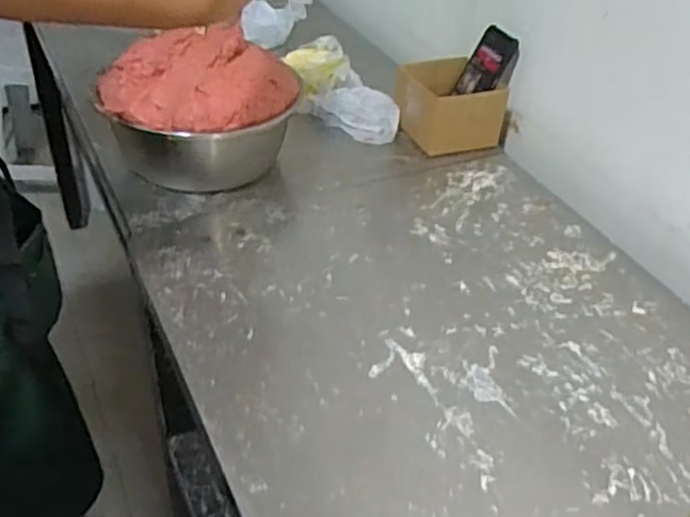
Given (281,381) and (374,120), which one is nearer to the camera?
(281,381)

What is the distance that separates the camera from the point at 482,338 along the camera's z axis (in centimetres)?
82.3

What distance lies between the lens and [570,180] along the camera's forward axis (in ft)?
3.533

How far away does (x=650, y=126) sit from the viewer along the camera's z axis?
0.908 m

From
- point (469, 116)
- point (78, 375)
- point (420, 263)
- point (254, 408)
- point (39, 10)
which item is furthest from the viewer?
point (78, 375)

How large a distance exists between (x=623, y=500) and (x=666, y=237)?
40.7cm

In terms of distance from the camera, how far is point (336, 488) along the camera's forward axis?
65.9 cm

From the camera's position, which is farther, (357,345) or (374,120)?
(374,120)

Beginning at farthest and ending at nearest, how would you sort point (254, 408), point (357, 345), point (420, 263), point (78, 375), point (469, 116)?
point (78, 375)
point (469, 116)
point (420, 263)
point (357, 345)
point (254, 408)

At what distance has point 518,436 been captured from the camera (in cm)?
71.5

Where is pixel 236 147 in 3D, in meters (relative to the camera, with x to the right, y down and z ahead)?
(-0.152, -0.157, 1.022)

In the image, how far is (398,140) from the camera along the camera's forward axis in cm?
115.8

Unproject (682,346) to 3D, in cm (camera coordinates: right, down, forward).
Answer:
(39.8, 10.4, 83.0)

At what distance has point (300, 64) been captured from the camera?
1206 mm

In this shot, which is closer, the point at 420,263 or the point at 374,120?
the point at 420,263

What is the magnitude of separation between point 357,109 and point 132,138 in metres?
0.372

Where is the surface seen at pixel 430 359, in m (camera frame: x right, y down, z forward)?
(0.096, 0.112, 0.792)

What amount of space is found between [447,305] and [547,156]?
0.384m

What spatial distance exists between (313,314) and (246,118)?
0.279m

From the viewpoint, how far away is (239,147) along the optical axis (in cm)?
102.5

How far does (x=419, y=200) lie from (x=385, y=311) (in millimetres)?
239

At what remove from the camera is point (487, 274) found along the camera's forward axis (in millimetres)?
913

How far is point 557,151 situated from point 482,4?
284mm
